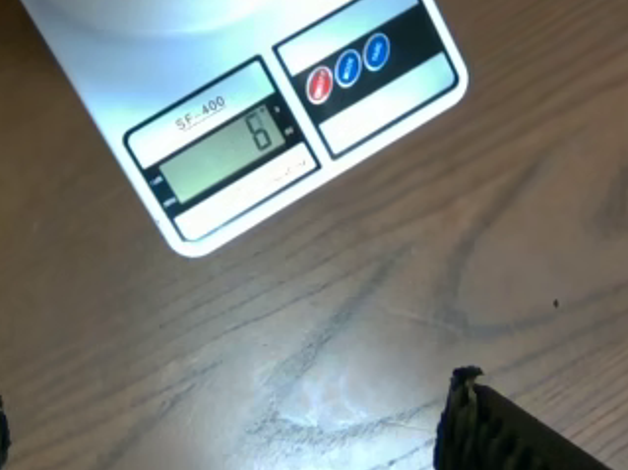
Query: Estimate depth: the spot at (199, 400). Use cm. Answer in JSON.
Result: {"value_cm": 29.0}
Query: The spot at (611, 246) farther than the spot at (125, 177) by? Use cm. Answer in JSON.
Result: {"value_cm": 5.1}
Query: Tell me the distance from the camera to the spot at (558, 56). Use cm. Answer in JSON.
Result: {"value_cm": 31.4}
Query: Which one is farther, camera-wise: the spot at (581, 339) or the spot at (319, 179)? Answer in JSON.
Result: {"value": "spot at (581, 339)"}
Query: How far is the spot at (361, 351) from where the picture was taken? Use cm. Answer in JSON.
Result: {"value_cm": 30.4}
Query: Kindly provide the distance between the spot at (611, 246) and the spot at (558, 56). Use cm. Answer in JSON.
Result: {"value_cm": 9.4}
